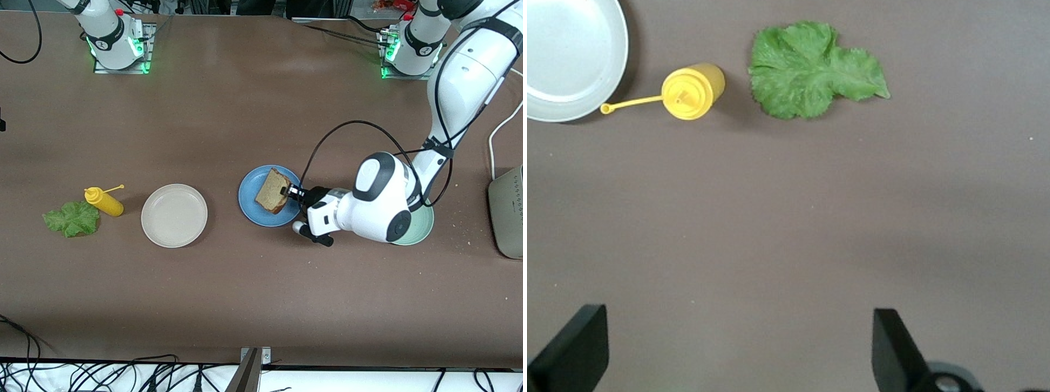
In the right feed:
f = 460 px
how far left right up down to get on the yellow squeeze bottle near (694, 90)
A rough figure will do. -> 6 cm left / 9 cm up
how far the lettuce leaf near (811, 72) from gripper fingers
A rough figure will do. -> approximately 41 cm
